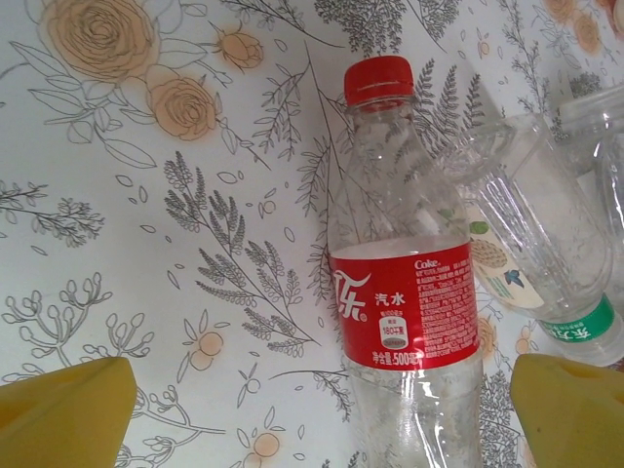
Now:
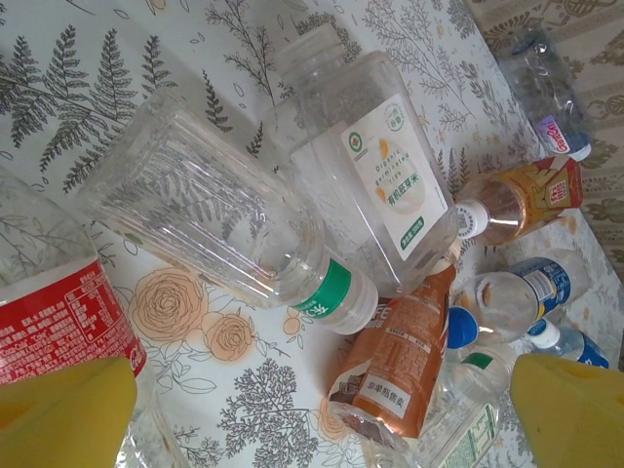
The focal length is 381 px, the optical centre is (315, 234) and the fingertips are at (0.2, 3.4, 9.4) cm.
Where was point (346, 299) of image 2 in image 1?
[606, 333]
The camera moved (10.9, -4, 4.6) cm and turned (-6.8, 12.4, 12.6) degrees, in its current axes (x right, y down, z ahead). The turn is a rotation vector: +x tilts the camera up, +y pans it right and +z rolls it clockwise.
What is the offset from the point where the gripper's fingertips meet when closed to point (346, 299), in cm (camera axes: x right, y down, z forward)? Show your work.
Match in image 1: (606, 333)
Lens distortion: small
Without the rotation = (606, 333) rotated by (6.8, -12.4, -12.6) degrees = (498, 229)
Parallax in x = 498 - 346 = 152 px
Pixels from centre = 498 - 315 = 183 px
Depth = (focal length * move right - pixels from centre * move ahead) / parallax = (381 * 10.9 - 183 * 4.6) / 152 = (4152.9 - 841.8) / 152 = 3311.1 / 152 = 21.8 cm
Right of the camera = (x - centre x) * depth / focal length = (346 - 315) * 21.8 / 381 = 1.8 cm
Down from the camera = (y - centre y) * depth / focal length = (299 - 234) * 21.8 / 381 = 3.7 cm
Offset = (right, down, depth) - fingertips = (1.8, 3.7, 21.8) - (0.2, 3.4, 9.4) = (1.6, 0.3, 12.4) cm
Is that point where the fingertips would close? no
